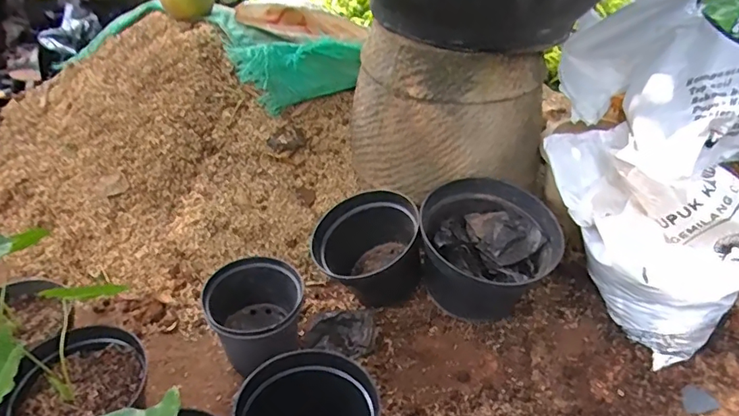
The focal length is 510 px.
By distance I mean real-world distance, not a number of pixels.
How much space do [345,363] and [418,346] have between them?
201 millimetres

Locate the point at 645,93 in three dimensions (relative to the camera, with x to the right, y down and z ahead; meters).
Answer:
(0.422, -0.175, 0.785)

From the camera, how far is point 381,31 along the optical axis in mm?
902

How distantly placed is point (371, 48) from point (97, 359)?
2.201 feet

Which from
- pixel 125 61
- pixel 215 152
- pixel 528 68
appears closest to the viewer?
pixel 528 68

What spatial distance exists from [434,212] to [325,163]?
27.7 centimetres

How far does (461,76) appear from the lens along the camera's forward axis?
0.838 metres

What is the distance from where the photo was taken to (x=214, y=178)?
98.6cm

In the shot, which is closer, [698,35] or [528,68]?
[698,35]

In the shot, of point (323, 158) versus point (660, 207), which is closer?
point (660, 207)

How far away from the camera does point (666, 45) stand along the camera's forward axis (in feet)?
2.533

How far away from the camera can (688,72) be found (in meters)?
0.740

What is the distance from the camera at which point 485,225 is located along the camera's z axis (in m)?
0.884

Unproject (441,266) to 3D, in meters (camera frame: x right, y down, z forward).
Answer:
(0.112, 0.092, 0.800)

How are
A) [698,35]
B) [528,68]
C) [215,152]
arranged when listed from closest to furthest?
1. [698,35]
2. [528,68]
3. [215,152]

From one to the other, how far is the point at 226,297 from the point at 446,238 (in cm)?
37.4

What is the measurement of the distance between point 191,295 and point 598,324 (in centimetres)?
72.0

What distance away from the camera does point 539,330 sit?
0.891 meters

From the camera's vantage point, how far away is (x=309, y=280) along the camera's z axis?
38.40 inches

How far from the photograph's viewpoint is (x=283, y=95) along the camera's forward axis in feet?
3.494

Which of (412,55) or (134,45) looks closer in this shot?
(412,55)

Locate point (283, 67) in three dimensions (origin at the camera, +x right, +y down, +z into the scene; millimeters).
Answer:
(-172, -281, 1028)

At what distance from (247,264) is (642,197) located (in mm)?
617
